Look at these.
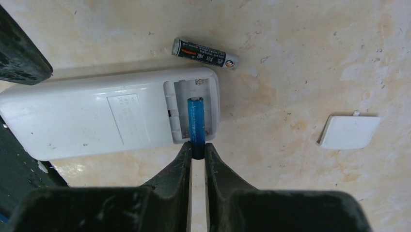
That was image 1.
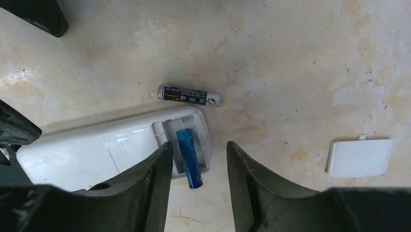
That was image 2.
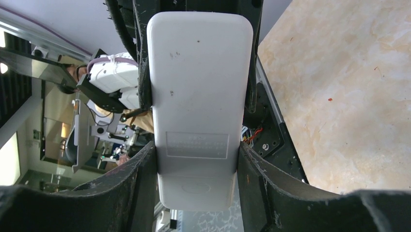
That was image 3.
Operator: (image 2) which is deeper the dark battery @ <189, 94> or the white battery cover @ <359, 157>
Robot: the white battery cover
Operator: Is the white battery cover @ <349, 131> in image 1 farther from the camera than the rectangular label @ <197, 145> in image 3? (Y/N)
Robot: Y
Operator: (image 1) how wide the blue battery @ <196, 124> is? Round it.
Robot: ~1 cm
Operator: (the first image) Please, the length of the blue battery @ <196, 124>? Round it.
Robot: ~4 cm
